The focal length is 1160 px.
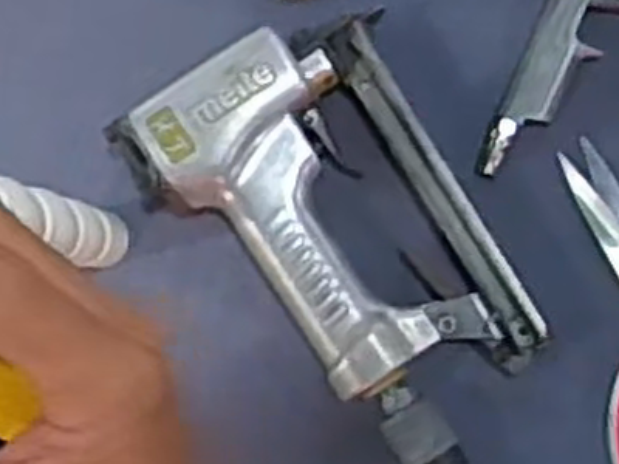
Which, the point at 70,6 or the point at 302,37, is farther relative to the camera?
the point at 70,6

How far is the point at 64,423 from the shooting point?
28.4 cm

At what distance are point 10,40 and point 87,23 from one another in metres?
0.040

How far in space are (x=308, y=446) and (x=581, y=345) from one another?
0.145 m

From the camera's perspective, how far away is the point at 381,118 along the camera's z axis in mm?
553

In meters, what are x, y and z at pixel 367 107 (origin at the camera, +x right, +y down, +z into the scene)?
(0.028, -0.059, 0.555)

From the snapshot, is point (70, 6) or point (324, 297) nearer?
point (324, 297)

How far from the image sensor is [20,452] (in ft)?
0.956

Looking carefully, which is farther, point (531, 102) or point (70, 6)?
point (70, 6)

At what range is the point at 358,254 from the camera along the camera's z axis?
1.898 feet

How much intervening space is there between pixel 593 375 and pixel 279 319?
6.15 inches

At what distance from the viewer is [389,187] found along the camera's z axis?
56.4 centimetres

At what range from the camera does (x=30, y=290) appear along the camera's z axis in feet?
0.910

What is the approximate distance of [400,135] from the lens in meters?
0.548

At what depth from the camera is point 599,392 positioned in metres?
0.542

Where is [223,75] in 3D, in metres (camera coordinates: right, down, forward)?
(-0.039, -0.071, 0.544)

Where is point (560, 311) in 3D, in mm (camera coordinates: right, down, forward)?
(120, 38, 547)

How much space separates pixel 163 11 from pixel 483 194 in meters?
0.184

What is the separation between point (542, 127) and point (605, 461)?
16.3 centimetres

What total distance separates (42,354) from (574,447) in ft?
1.116

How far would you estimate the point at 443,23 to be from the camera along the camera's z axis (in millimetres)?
572
